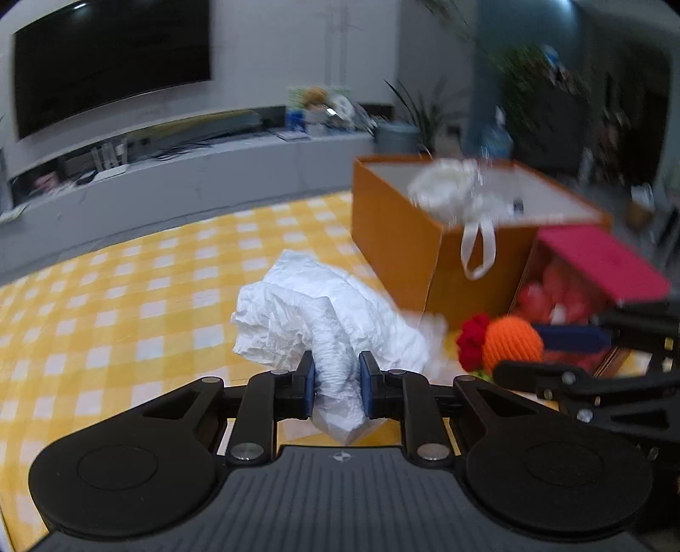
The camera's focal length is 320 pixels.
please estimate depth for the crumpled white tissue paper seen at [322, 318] 14.6 cm
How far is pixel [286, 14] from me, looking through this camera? 130.3 cm
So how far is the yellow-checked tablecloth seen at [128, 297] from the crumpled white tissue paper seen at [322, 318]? 31.1 cm
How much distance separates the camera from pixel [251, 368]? 25.8 cm
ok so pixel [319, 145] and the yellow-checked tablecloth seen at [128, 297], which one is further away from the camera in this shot Pixel [319, 145]
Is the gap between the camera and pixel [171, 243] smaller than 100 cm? Yes
